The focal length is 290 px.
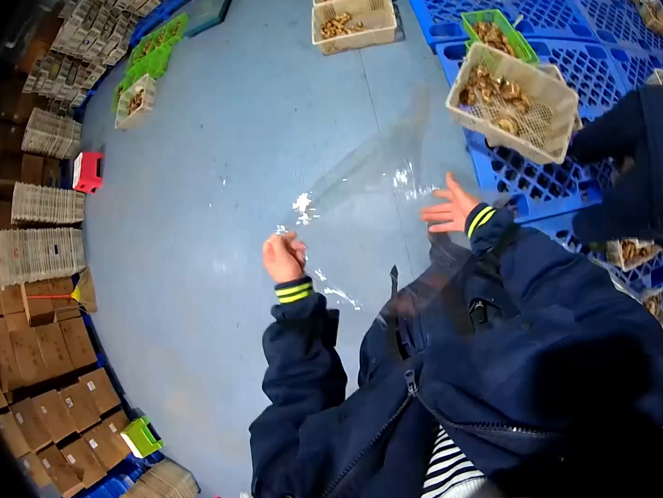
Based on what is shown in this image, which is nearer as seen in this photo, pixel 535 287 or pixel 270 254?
pixel 535 287

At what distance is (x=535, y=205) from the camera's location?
1035 millimetres

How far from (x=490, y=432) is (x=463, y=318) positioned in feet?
0.96

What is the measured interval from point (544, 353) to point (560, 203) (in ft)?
3.96

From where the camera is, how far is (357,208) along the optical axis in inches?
54.90

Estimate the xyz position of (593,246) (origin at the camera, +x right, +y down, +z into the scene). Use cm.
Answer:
(126.5, -0.1, 95.5)

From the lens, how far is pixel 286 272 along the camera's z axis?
1.496 feet

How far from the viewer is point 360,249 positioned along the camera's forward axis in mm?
1373

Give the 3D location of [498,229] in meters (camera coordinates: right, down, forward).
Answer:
(0.277, -0.032, 0.416)

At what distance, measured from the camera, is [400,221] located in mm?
1295

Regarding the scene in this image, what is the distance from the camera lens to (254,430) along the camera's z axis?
347 millimetres

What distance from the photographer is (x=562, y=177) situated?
3.204 feet

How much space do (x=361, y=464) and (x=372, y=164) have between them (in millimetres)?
1330

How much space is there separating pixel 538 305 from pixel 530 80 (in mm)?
943

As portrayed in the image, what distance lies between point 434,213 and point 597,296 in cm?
36.3

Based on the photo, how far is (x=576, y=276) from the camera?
0.928 feet

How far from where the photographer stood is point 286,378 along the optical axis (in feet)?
1.25

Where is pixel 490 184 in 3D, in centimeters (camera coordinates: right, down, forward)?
(68.6, -28.5, 107.9)

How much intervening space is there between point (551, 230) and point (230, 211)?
1.68m
